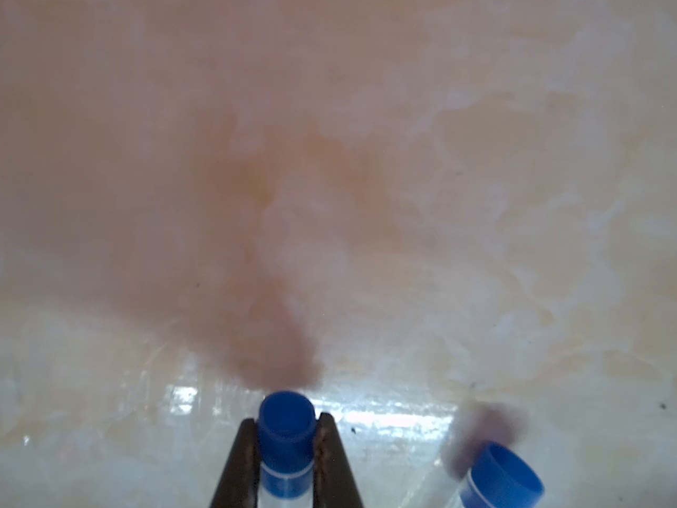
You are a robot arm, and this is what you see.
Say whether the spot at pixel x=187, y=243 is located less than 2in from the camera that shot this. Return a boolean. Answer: False
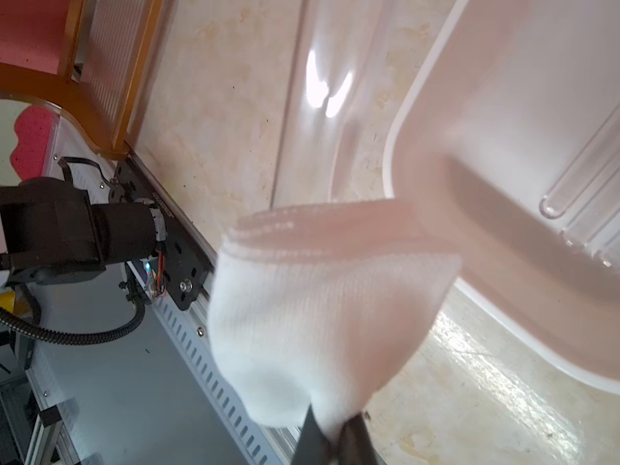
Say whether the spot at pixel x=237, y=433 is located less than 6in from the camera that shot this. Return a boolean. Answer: False
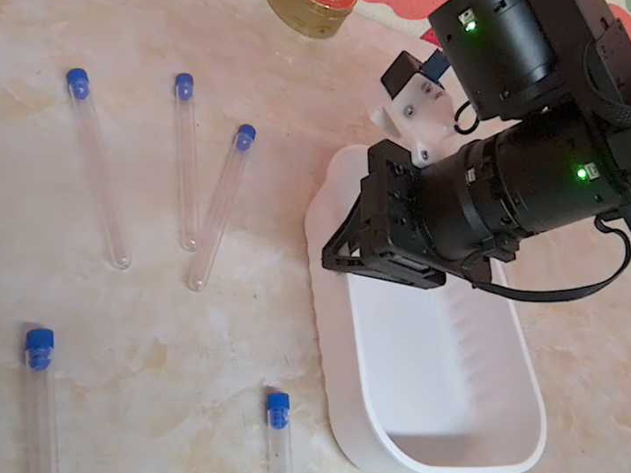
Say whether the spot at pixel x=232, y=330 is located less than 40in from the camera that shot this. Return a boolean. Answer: True
